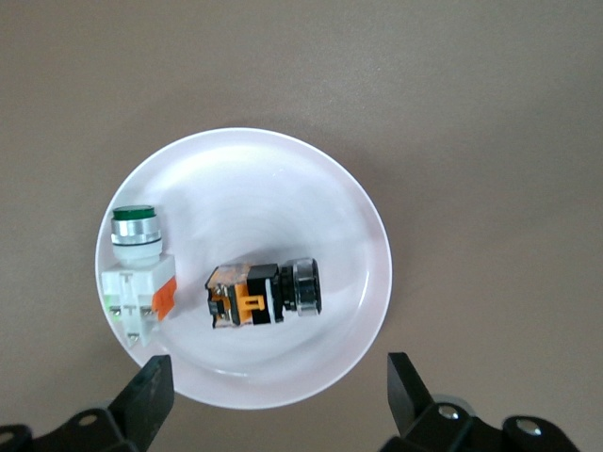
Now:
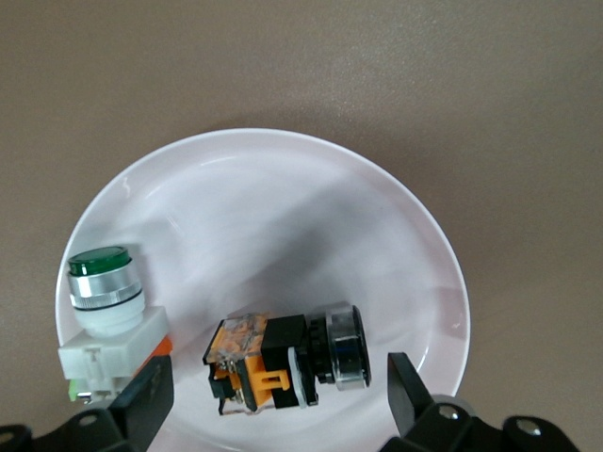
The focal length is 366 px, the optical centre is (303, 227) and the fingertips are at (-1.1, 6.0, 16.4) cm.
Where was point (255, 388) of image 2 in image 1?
[240, 308]
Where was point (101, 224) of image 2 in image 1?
[136, 188]
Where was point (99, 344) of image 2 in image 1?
[131, 270]
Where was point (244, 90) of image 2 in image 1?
[247, 102]
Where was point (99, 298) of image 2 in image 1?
[132, 237]
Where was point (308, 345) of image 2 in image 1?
[280, 280]
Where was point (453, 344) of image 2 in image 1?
[381, 292]
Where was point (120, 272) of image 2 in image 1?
[148, 221]
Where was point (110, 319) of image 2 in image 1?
[138, 254]
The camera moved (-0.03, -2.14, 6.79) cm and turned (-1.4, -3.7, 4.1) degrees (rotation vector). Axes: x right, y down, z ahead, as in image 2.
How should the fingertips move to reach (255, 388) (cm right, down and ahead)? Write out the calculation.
In image 1: (240, 308)
Lens distortion: small
With the camera's turn undone = (240, 308) rotated by (1.4, 3.7, -4.1) degrees = (270, 301)
Shift in y = 301 - 388 = -87 px
Pixels from centre = 301 - 227 = 74 px
Depth = (focal length × move down - pixels from centre × move ahead) / shift = (366 × (-2.14) - 74 × 6.79) / (-87) = (-783.24 - 502.46) / (-87) = -1285.7 / (-87) = 14.8 cm
Right of the camera = (x - centre x) × depth / focal length = (255 - 303) × 14.8 / 366 = -1.9 cm
Down from the camera = (y - centre y) × depth / focal length = (388 - 227) × 14.8 / 366 = 6.5 cm
Offset = (right, down, depth) - fingertips = (-1.9, 6.5, 14.8) - (-1.1, 6.0, 16.4) = (-0.8, 0.5, -1.6) cm
Would closing now pinch that exact spot? yes
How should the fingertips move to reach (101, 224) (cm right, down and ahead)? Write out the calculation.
In image 1: (136, 188)
Lens distortion: small
With the camera's turn undone = (136, 188) rotated by (1.4, 3.7, -4.1) degrees = (161, 191)
Shift in x = 161 - 101 = 60 px
Pixels from centre = 161 - 303 = -142 px
Depth = (focal length × move right - pixels from centre × move ahead) / shift = (366 × (-0.03) - (-142) × 6.79) / 60 = (-10.98 - (-964.18)) / 60 = 953.2 / 60 = 15.9 cm
Right of the camera = (x - centre x) × depth / focal length = (101 - 303) × 15.9 / 366 = -8.8 cm
Down from the camera = (y - centre y) × depth / focal length = (224 - 227) × 15.9 / 366 = -0.1 cm
Offset = (right, down, depth) - fingertips = (-8.8, -0.1, 15.9) - (-1.1, 6.0, 16.4) = (-7.7, -6.1, -0.5) cm
Would closing now pinch that exact spot? no
